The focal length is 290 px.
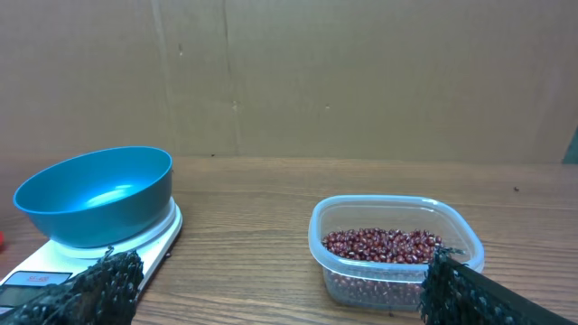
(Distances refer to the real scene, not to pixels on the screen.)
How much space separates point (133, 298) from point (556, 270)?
437mm

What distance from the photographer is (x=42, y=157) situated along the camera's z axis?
0.682 meters

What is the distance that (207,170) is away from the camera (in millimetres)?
593

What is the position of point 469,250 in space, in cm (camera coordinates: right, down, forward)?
(17.2, 8.4, 27.4)

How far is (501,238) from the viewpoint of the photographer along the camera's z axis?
0.382m

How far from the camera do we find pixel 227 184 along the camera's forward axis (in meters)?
0.535

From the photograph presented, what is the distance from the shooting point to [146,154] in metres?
0.424

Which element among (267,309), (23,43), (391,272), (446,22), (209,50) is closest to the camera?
(391,272)

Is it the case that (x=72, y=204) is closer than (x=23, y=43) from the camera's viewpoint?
Yes

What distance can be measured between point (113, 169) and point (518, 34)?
2.237 feet

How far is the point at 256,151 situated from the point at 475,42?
45.5 cm

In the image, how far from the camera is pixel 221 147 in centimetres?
65.2

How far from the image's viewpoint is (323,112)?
23.14 inches

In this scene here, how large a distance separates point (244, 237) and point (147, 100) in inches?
16.00

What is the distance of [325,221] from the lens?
33.8cm

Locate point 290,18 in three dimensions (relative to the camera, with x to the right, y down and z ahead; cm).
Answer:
(0.7, -25.5, 52.3)

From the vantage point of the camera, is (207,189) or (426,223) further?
(207,189)
